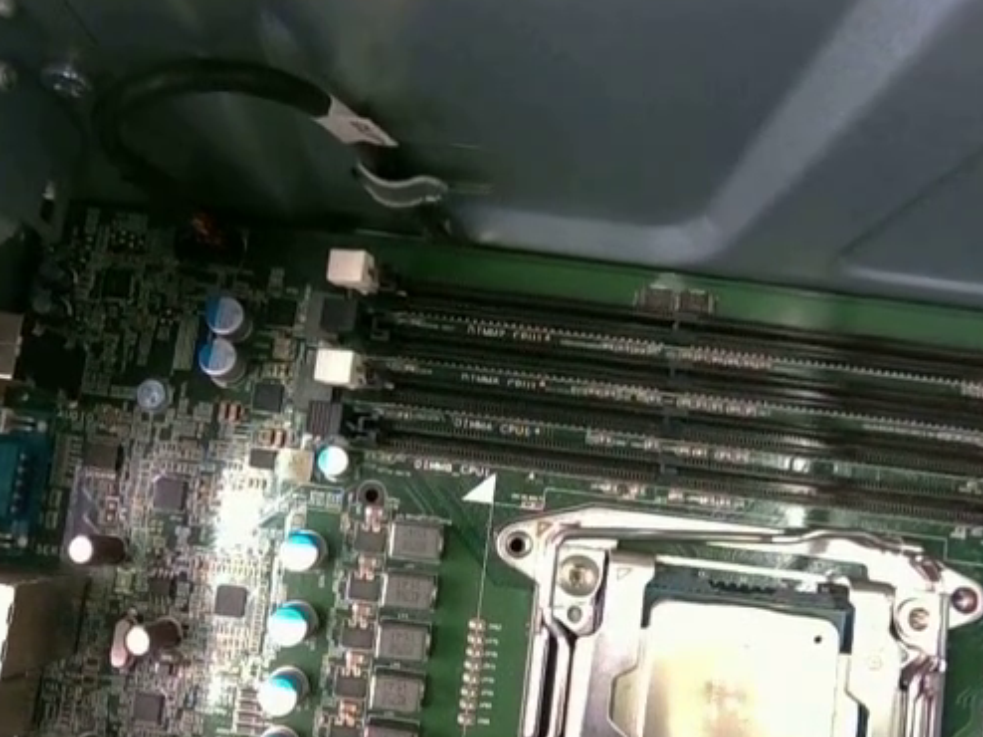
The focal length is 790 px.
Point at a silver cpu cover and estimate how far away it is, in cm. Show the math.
Pixel: (759, 696)
Opposite edges: (528, 687), (940, 726)
Span in the image = sqrt((940 - 528)^2 + (726 - 687)^2) = 414 px
Physical span ≈ 8.3 cm
Depth = focal length * physical span / span in the image = 790 * 8.3 / 414 = 15.8 cm
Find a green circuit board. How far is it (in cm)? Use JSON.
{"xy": [205, 479], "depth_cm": 16.9}
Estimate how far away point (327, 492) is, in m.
0.17
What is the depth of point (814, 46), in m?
0.10
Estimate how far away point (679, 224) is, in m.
0.16
